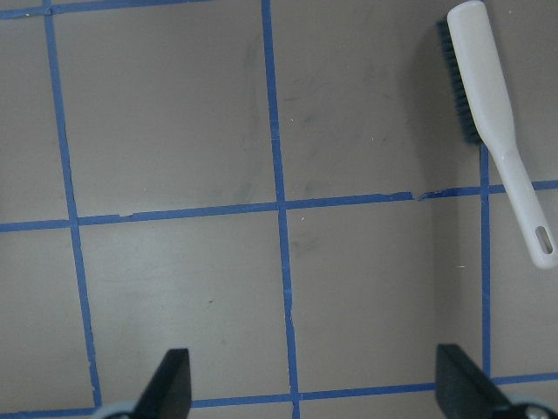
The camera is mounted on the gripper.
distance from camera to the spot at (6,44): 17.8 inches
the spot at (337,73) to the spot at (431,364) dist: 14.5 inches
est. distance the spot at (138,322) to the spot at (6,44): 13.9 inches
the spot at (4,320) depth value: 19.3 inches
